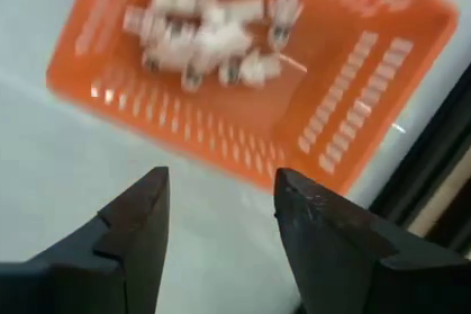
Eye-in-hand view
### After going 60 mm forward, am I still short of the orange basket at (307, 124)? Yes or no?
yes

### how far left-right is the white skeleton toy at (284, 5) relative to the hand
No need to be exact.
right 37 mm

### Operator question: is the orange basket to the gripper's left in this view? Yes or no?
no

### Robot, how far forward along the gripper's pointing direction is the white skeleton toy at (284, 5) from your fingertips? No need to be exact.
111 mm

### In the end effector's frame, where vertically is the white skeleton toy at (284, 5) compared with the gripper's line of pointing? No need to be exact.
up 48 mm

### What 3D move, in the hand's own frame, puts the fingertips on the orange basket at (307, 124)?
right 56 mm, down 20 mm, forward 113 mm

